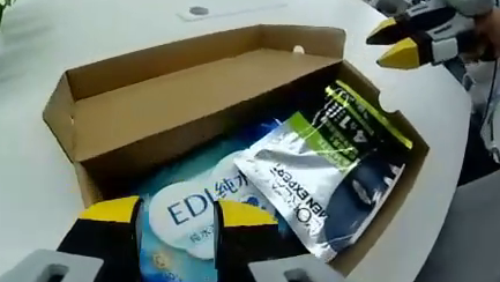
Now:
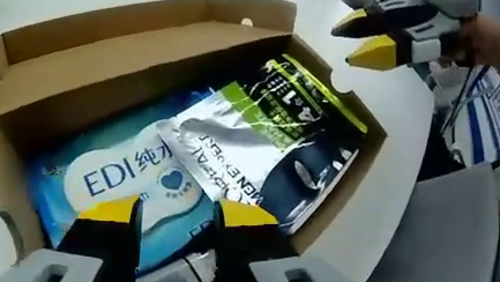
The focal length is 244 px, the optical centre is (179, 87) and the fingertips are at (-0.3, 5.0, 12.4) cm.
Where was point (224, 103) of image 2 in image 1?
[291, 133]
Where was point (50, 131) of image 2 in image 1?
[131, 167]
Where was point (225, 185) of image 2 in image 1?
[296, 206]
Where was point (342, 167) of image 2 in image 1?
[391, 181]
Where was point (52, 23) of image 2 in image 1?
[116, 60]
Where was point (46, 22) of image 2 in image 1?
[110, 59]
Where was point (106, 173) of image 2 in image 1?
[190, 204]
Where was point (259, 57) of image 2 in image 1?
[316, 86]
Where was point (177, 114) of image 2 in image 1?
[250, 146]
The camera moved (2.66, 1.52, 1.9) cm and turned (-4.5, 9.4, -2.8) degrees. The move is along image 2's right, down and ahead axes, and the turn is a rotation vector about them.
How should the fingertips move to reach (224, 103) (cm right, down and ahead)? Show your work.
Match in image 1: (291, 133)
Lens distortion: too large to triangulate
Estimated depth ≈ 19.5 cm
Right of the camera = (x - centre x) * depth / focal length = (224 - 179) * 19.5 / 244 = 3.6 cm
Down from the camera = (y - centre y) * depth / focal length = (103 - 87) * 19.5 / 244 = 1.3 cm
Offset = (right, down, depth) - fingertips = (3.6, 1.3, 19.5) - (-0.3, 5.0, 12.4) = (3.9, -3.7, 7.1) cm
Would closing now pinch that exact spot? no
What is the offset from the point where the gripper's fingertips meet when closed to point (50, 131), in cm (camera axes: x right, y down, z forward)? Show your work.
Match in image 1: (131, 167)
Lens distortion: too large to triangulate
Estimated depth ≈ 15.4 cm
Right of the camera ≈ -9.2 cm
Down from the camera ≈ 3.1 cm
Offset = (right, down, depth) - fingertips = (-9.2, 3.1, 15.4) - (-0.3, 5.0, 12.4) = (-8.9, -1.9, 3.0) cm
Would closing now pinch that exact spot? no
